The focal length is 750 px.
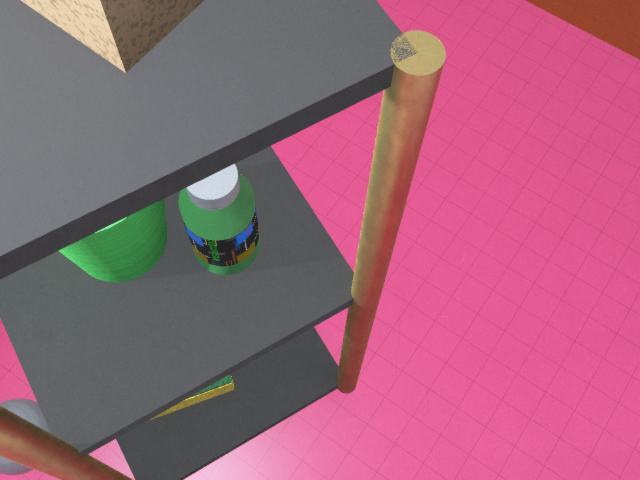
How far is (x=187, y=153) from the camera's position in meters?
0.25

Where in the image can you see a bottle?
(222, 221)

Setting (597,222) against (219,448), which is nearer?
(219,448)

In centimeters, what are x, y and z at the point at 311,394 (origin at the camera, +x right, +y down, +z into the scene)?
(-0.8, 14.6, 70.5)

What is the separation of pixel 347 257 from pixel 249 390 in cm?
17.2

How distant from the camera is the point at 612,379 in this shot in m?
0.73

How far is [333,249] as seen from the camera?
1.641ft

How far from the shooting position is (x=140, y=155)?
0.807 ft

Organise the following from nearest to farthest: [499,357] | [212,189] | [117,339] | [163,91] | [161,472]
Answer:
[163,91] → [212,189] → [117,339] → [161,472] → [499,357]

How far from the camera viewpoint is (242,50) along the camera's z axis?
0.26 meters

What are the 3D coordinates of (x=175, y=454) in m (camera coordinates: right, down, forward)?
(-0.132, 0.196, 0.680)

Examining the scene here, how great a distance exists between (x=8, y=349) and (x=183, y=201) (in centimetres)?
39.7

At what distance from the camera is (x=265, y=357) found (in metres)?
0.72

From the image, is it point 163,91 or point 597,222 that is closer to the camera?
point 163,91

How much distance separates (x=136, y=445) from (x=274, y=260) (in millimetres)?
290

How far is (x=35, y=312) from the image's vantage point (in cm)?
47.8

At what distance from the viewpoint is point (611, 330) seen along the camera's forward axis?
0.75 meters

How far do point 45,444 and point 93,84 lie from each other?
211 millimetres
